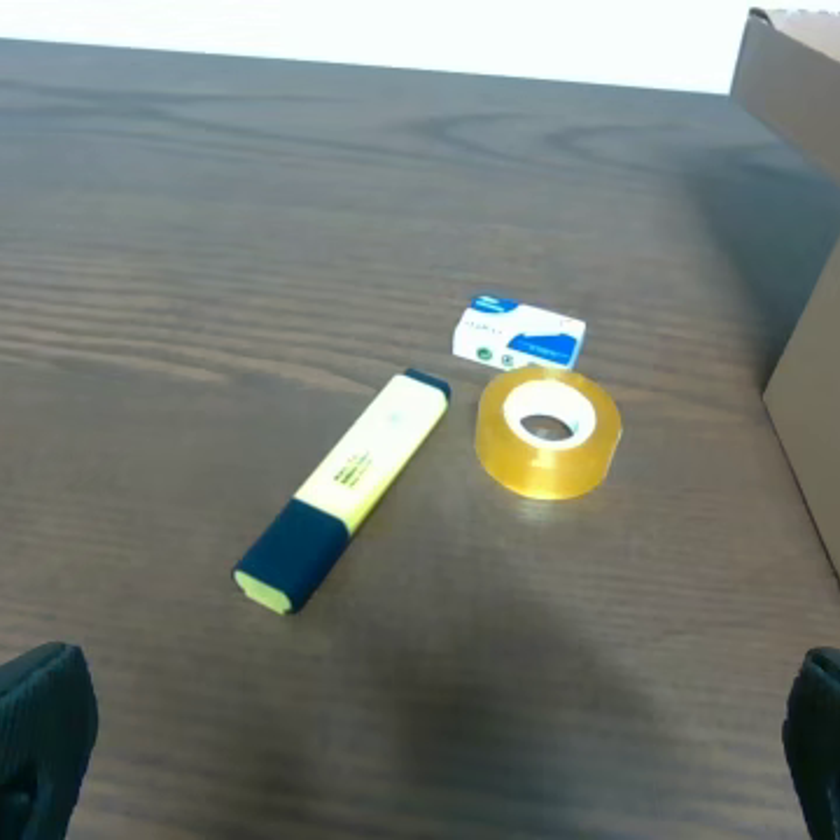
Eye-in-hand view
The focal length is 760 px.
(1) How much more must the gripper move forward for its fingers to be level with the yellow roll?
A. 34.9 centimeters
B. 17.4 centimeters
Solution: B.
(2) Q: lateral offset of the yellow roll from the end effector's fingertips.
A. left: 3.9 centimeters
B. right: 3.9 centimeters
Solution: B.
